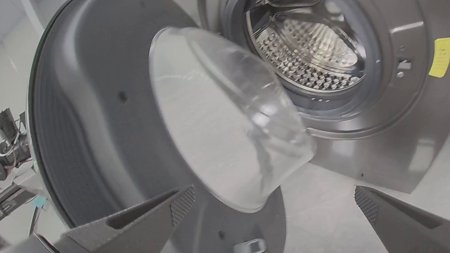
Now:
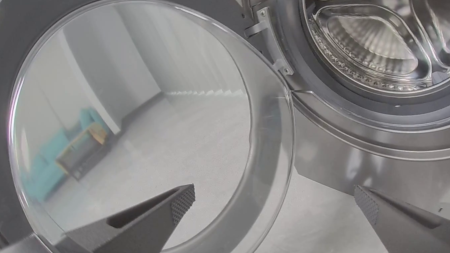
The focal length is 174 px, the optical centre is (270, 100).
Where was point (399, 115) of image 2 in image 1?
[314, 108]
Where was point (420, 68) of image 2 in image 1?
[359, 63]
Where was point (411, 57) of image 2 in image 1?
[351, 54]
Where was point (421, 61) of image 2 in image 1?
[360, 58]
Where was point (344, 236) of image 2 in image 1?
[295, 190]
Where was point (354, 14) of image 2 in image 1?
[302, 20]
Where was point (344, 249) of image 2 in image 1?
[295, 199]
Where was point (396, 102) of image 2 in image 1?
[315, 98]
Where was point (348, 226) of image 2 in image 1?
[299, 183]
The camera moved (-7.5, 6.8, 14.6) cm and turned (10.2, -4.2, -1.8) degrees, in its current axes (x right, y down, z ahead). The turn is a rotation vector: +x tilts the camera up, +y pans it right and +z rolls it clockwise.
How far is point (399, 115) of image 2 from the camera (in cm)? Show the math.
Match in image 1: (314, 108)
Lens distortion: too large to triangulate
Depth by eye ≈ 23.0 cm
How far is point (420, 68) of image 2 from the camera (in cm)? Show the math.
Match in image 1: (359, 63)
Lens distortion: too large to triangulate
Depth by eye ≈ 38.7 cm
